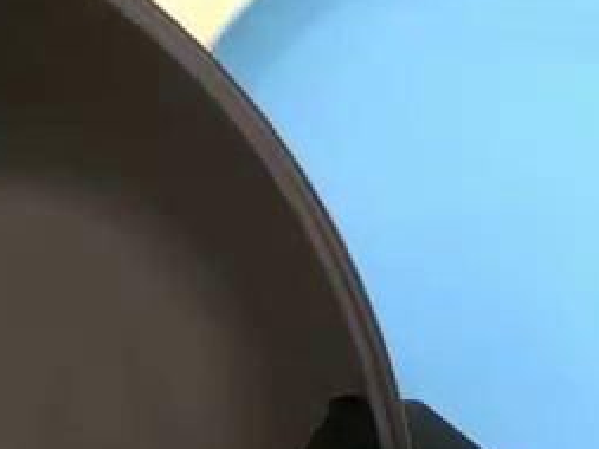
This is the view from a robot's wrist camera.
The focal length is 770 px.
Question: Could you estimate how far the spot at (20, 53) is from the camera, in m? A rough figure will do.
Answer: 0.11 m.

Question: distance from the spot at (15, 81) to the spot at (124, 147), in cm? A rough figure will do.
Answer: 2 cm.

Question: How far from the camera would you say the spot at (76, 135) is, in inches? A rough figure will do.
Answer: 5 in.

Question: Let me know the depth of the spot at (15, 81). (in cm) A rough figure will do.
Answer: 12 cm.

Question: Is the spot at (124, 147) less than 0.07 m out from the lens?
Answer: No.

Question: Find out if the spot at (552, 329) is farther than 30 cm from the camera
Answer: No.

